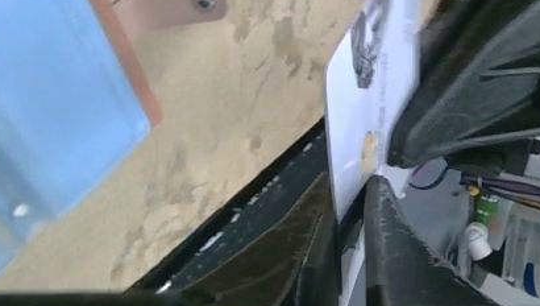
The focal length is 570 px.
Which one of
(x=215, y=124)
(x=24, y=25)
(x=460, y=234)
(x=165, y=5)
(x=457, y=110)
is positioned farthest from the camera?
(x=460, y=234)

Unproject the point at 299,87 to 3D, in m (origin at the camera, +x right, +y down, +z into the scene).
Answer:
(0.023, -0.048, 0.421)

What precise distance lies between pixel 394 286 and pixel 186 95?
26.2 cm

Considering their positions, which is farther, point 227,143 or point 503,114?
point 227,143

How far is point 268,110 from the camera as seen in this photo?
396 millimetres

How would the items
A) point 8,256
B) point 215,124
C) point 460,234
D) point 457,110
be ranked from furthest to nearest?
point 460,234, point 215,124, point 8,256, point 457,110

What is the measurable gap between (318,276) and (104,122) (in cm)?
21.1

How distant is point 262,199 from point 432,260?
1.063 feet

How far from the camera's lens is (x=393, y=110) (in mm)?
141

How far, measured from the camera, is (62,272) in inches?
11.43

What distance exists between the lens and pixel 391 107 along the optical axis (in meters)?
0.138

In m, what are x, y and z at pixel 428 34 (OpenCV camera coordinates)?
(0.045, -0.033, 0.154)

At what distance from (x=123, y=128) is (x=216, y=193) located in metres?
0.097

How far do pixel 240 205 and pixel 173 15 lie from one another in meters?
0.156

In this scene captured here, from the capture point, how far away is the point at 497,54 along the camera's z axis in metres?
0.154

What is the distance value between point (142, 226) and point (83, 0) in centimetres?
12.5

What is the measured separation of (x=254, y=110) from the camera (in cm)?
38.2

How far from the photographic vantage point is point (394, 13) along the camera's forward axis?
0.122 metres

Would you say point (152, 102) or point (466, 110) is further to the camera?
point (152, 102)

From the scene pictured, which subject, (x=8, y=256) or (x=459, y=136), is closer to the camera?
(x=459, y=136)

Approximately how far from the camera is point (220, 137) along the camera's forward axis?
36.0 centimetres

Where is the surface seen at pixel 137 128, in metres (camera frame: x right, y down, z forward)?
(-0.063, -0.013, 0.296)

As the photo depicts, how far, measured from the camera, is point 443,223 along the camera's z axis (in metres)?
0.819
